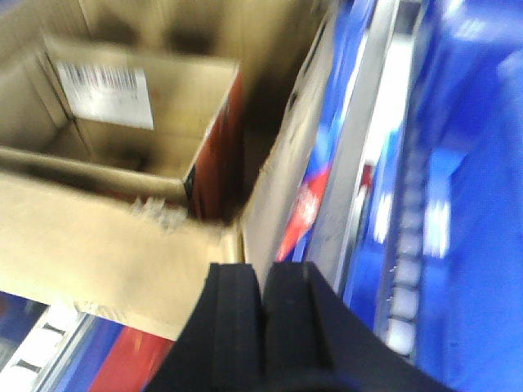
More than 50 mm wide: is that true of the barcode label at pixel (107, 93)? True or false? true
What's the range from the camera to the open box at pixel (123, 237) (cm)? 24.1
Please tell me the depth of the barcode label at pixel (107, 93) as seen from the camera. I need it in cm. 44.1
